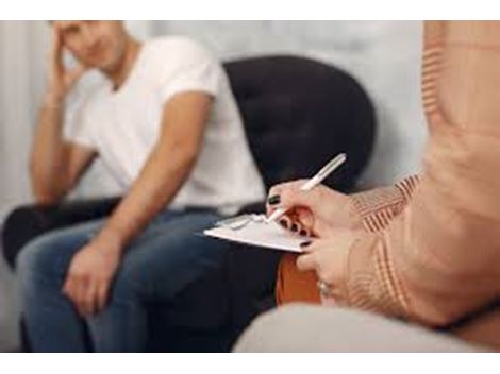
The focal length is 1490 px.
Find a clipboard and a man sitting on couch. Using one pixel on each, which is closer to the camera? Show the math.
Clipboard: at (256, 233), depth ≈ 215.2 cm
Man sitting on couch: at (154, 174), depth ≈ 334.6 cm
Compare the depths: 215.2 < 334.6
Closer to the camera: clipboard
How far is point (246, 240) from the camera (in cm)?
215.5
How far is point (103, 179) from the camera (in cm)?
368.1
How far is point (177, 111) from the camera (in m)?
3.281
